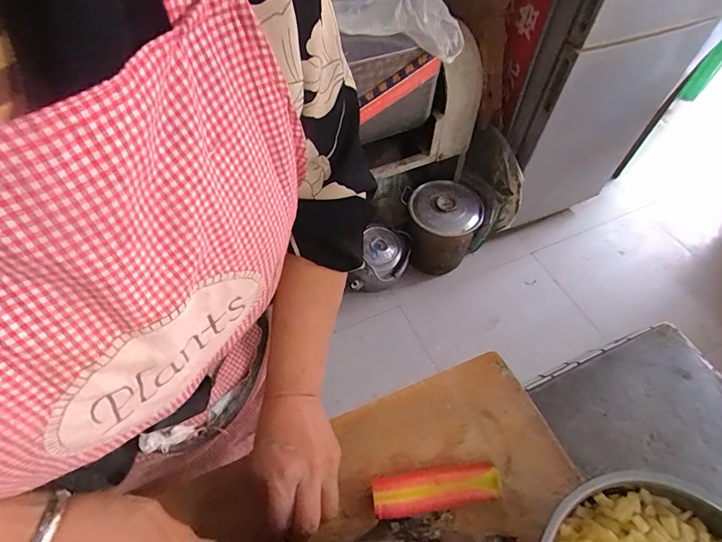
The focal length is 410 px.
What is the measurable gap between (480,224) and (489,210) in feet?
0.37

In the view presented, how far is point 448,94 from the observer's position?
1.29 m

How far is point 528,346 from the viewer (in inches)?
59.22

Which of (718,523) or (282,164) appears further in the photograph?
(718,523)

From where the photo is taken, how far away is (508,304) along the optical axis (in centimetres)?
161.7

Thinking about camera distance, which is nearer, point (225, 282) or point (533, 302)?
point (225, 282)

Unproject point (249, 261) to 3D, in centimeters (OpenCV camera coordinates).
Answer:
(-6.4, -0.5, 23.3)

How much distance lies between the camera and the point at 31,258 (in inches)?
5.61

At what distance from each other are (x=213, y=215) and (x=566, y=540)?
398 millimetres

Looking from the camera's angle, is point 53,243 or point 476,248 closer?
point 53,243

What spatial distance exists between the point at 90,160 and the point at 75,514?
26.2cm

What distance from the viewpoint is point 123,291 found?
0.17 meters

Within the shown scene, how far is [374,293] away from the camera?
152.6cm

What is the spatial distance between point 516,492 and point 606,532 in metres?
0.09

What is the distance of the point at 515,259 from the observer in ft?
5.66

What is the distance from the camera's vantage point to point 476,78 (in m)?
1.27

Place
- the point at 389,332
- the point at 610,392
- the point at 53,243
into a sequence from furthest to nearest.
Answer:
the point at 389,332 > the point at 610,392 > the point at 53,243

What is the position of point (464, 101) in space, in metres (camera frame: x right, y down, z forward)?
(0.327, -0.536, 1.294)

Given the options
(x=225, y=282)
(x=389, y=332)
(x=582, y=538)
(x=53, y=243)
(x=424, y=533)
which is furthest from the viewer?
(x=389, y=332)

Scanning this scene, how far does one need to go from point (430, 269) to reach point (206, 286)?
1358mm

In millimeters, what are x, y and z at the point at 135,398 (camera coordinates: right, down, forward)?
(-119, 67, 213)

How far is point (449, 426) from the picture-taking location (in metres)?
0.45

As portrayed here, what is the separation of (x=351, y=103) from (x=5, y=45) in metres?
0.22
